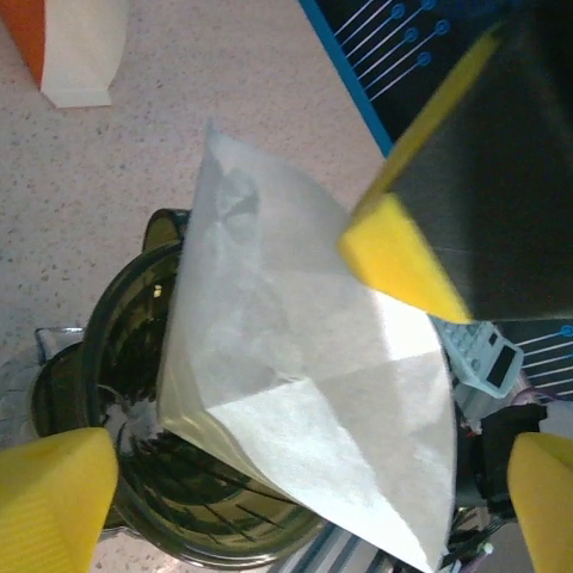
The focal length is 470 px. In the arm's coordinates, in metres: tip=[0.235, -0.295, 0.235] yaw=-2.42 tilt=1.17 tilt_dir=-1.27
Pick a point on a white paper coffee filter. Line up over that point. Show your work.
White paper coffee filter: pixel (305, 382)
Where the gripper would land: (14, 510)
Error right in the image ≈ 0.013 m
Error up in the image ≈ 0.022 m
Image right, in the arm's axes = (cos(yaw), sin(yaw)) = (cos(-2.42), sin(-2.42)) = (-0.751, -0.661)
Image up, in the arm's axes = (-sin(yaw), cos(yaw)) = (0.661, -0.751)
Move = error right × image right + error up × image up = 0.013 × (-0.751, -0.661) + 0.022 × (0.661, -0.751) = (0.005, -0.025) m
Goal = tip + move = (0.235, -0.295) + (0.005, -0.025) = (0.240, -0.320) m
Distance to move = √(0.005² + (-0.025)²) = 0.025 m
Lined up to begin with (within 0.02 m)? 0.025 ≥ 0.02, so no
